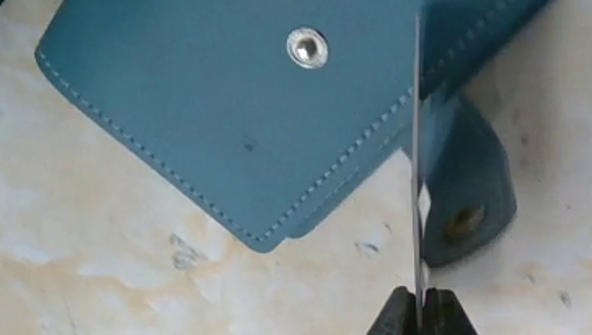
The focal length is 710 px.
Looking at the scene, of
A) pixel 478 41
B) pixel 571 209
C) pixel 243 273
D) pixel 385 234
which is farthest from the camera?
pixel 243 273

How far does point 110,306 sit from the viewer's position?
239mm

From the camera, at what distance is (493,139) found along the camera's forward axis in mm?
156

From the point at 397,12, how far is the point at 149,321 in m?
0.14

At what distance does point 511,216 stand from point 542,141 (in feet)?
0.07

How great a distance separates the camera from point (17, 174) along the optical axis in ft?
0.74

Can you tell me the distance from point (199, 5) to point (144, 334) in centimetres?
12.4

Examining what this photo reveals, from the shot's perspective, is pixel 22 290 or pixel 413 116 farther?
pixel 22 290

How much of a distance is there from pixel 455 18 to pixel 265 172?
5.7 centimetres

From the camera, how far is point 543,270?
0.571 ft

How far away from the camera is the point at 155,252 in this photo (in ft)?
0.72

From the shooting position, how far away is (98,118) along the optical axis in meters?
0.18

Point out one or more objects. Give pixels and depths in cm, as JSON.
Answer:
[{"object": "teal card holder", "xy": [276, 0], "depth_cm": 14.9}]

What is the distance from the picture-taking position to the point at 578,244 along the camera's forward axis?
167 millimetres

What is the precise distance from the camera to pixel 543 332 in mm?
182

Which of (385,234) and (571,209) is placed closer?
(571,209)

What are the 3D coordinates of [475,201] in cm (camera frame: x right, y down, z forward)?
(4.0, 0.8, 15.2)

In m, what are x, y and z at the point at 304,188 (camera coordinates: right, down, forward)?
(0.002, 0.005, 0.166)
